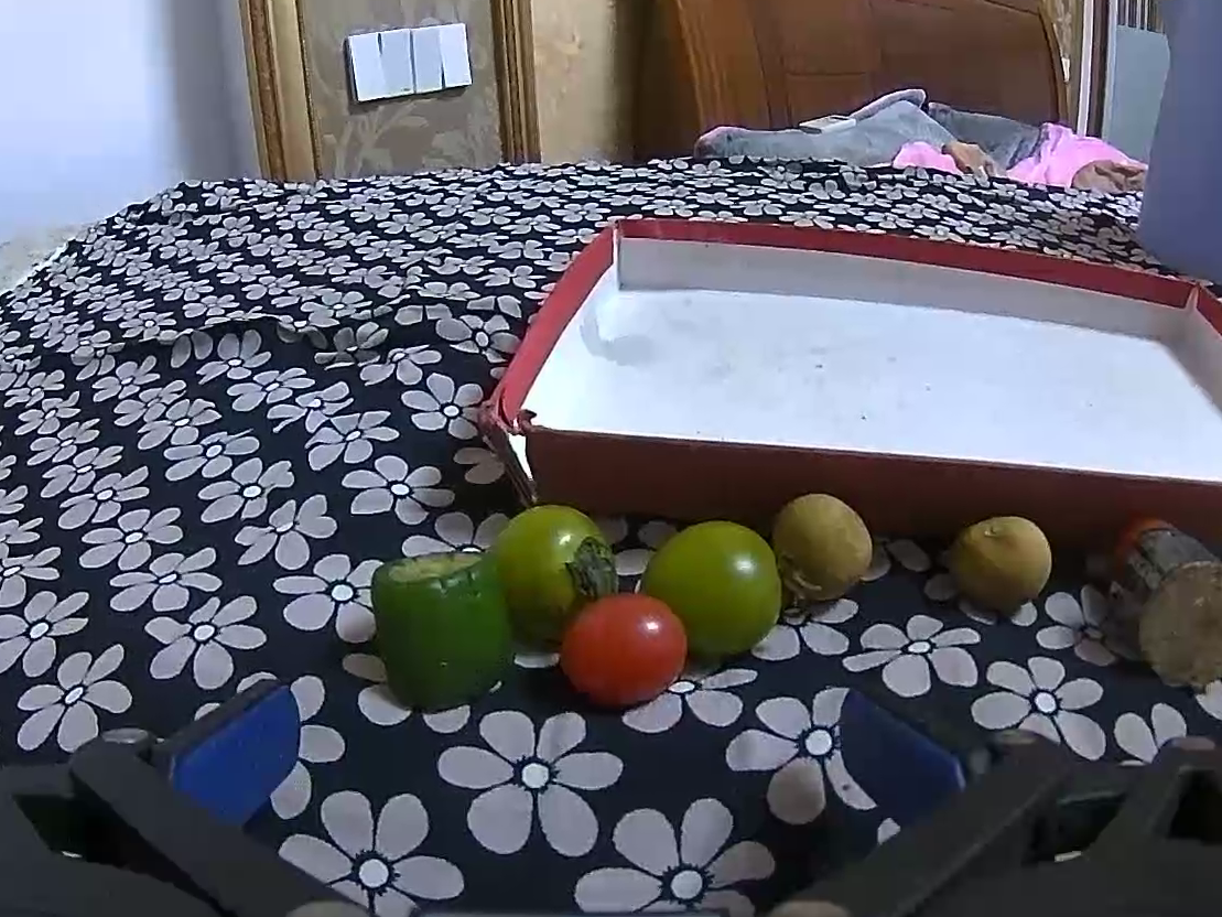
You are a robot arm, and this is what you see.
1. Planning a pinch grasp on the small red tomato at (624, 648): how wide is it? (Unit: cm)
About 2.7 cm, judging by the image.
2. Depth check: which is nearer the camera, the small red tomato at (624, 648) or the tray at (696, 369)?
The small red tomato is closest.
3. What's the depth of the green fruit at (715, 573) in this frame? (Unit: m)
Roughly 0.189 m.
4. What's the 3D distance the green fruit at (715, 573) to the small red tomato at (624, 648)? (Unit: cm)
About 3.0 cm.
